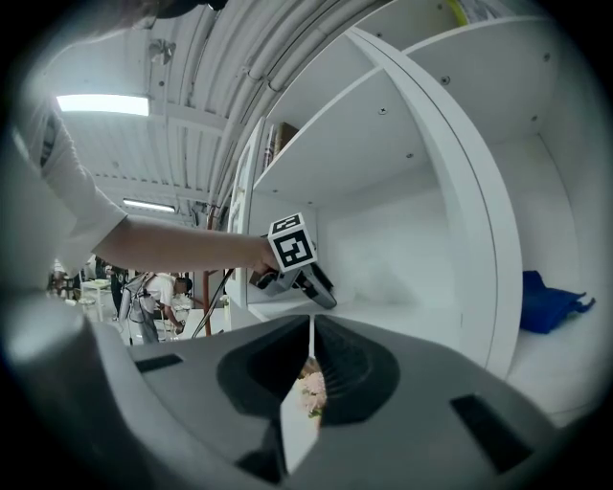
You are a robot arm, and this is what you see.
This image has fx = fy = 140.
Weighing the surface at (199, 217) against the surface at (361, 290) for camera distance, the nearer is the surface at (361, 290).
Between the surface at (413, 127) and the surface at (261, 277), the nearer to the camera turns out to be the surface at (413, 127).
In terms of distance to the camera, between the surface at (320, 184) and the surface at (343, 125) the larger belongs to the surface at (320, 184).
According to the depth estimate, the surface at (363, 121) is seventeen centimetres from the camera.
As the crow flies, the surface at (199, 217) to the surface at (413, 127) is four hundred thirty-nine centimetres.
